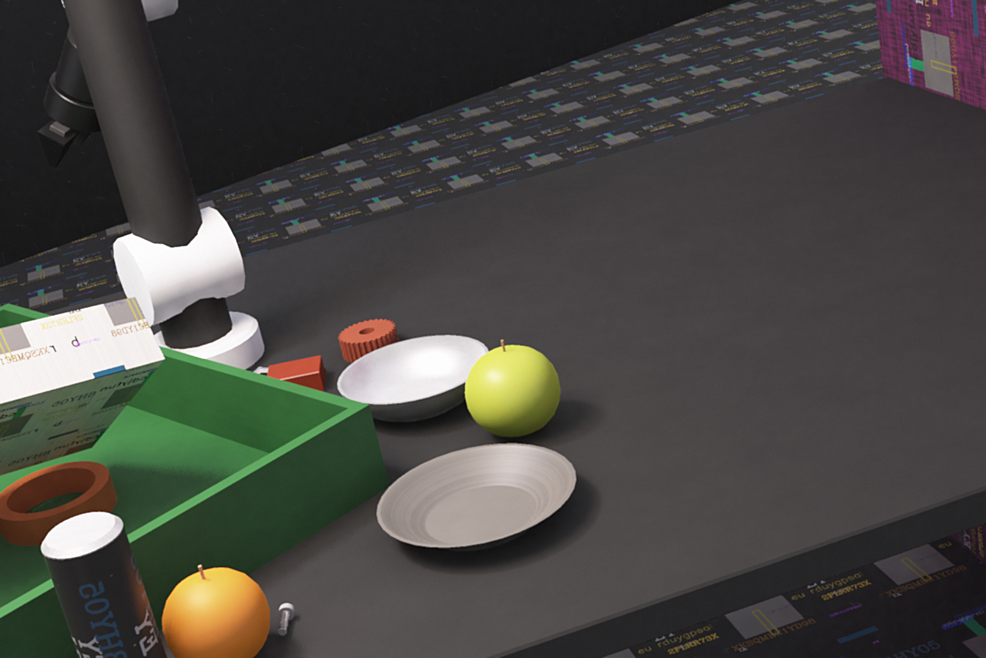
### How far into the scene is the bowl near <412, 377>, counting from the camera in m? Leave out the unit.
1.44

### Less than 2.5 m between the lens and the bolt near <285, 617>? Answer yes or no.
Yes

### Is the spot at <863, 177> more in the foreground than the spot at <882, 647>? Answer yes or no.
Yes

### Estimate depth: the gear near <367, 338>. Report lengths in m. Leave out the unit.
1.51

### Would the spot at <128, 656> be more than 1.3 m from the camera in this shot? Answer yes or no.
No

